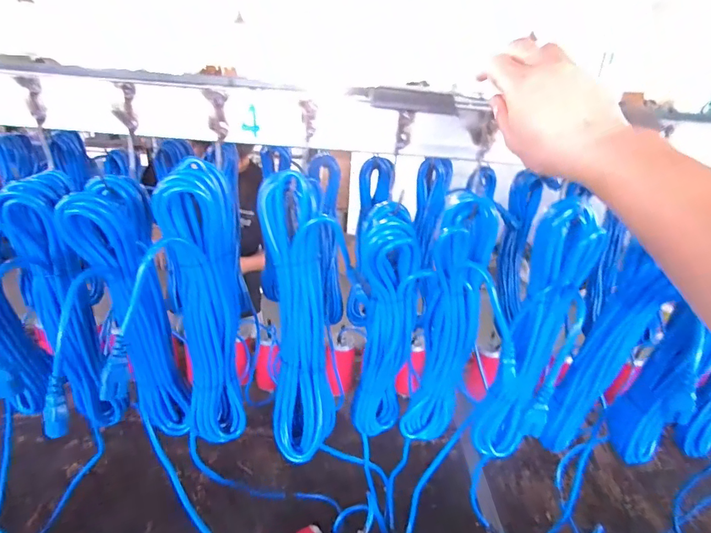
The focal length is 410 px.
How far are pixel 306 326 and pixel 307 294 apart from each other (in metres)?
0.04

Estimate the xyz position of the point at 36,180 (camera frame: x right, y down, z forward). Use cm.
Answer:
(-34.2, -9.2, 43.6)

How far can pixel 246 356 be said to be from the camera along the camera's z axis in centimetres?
107.2

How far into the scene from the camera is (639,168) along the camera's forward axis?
0.28 meters

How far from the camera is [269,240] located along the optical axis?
455 millimetres

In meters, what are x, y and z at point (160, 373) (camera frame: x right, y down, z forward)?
(-0.255, 0.140, 0.533)

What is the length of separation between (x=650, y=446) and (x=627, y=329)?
0.21 meters

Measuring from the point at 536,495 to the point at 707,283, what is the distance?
2.614ft

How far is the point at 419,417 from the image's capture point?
1.898 ft

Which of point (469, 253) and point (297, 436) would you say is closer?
point (469, 253)

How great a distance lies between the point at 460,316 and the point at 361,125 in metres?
0.25

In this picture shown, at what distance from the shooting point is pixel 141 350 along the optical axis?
504mm

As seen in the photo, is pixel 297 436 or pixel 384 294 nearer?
pixel 384 294

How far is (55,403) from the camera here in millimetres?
399

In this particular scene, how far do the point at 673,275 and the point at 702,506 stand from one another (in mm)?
901

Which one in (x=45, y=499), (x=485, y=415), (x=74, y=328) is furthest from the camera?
(x=45, y=499)

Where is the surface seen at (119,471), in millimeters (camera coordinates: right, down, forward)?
(-503, 437, 869)

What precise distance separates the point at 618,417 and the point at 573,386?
0.13m

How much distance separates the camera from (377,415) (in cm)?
59.8

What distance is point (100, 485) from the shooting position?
0.84m

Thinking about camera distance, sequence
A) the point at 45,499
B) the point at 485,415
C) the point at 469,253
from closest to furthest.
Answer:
the point at 469,253 < the point at 485,415 < the point at 45,499

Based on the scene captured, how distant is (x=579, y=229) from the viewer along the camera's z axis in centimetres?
44.7

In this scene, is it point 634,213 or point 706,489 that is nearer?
point 634,213
